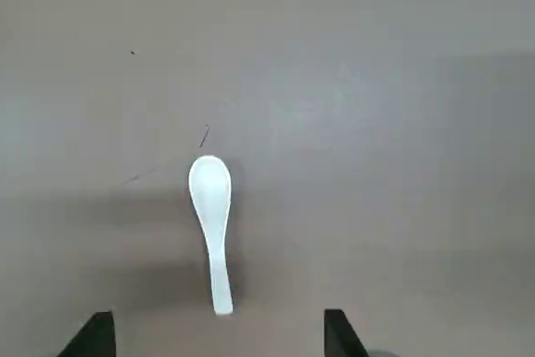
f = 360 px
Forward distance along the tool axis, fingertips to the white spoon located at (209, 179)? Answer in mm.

Around 150mm

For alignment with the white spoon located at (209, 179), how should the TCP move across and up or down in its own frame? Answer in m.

0.020m to the left / 0.045m up

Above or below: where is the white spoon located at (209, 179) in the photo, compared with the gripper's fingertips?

Above

